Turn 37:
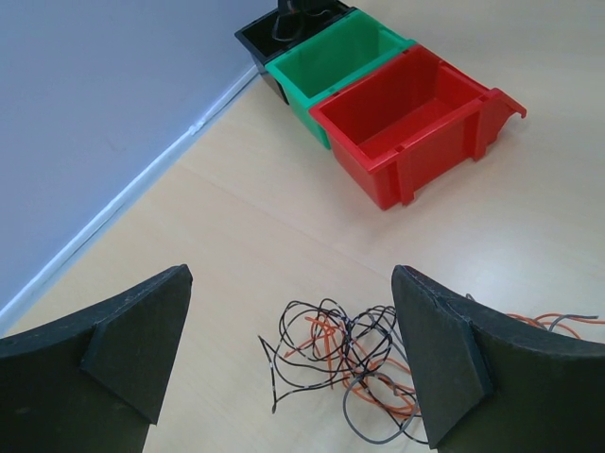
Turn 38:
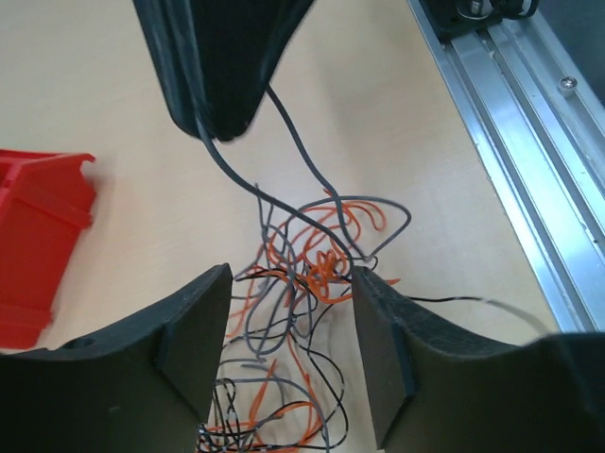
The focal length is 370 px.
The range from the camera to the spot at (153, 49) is 83 mm.
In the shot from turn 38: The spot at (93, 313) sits 304 mm from the camera.
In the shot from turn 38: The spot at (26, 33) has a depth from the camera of 481 mm.
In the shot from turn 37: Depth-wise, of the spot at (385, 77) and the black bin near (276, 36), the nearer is the spot at (385, 77).
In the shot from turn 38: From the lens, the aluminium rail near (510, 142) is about 261 mm away.
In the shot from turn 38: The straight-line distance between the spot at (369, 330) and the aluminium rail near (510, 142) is 217 mm.
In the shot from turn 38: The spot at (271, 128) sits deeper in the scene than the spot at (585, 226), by 93 mm.
